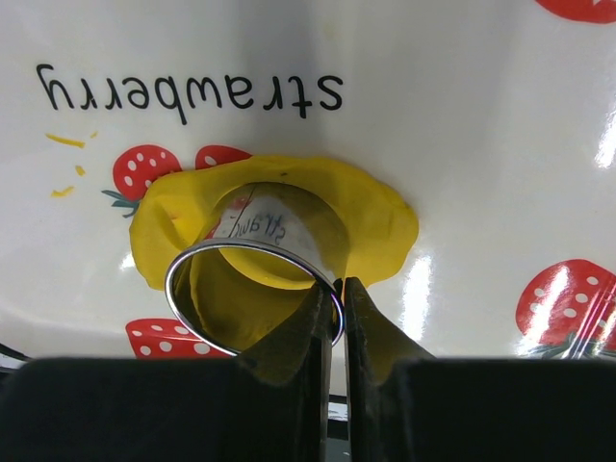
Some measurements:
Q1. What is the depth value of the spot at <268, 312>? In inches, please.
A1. approximately 6.7 inches

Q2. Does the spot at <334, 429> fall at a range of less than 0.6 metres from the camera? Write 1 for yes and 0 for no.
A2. 1

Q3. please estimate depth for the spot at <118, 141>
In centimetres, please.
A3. approximately 16.2 centimetres

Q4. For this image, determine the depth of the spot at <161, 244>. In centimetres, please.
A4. approximately 18.4 centimetres

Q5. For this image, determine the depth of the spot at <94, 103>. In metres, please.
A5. approximately 0.154 metres

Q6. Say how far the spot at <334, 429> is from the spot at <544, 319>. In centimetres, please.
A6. approximately 16.5 centimetres

